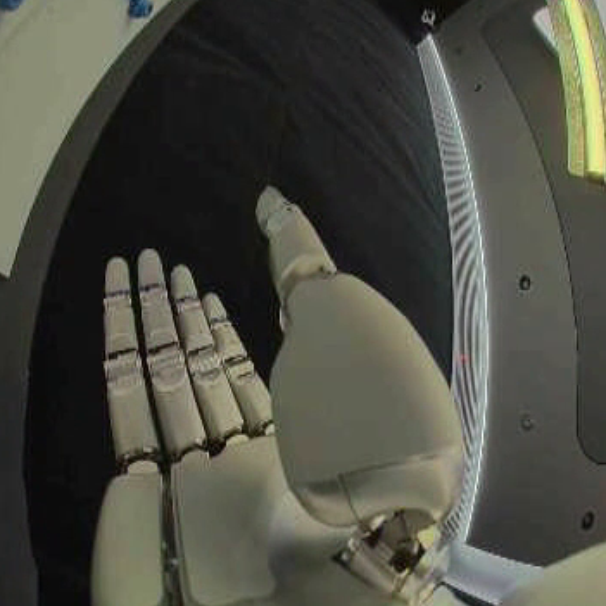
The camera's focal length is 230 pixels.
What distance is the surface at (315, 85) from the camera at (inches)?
About 33.1 in.
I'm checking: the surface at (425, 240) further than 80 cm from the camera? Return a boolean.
True
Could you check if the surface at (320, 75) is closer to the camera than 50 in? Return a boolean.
True
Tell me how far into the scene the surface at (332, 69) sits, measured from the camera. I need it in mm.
About 923 mm.
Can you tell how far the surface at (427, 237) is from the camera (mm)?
About 1108 mm.
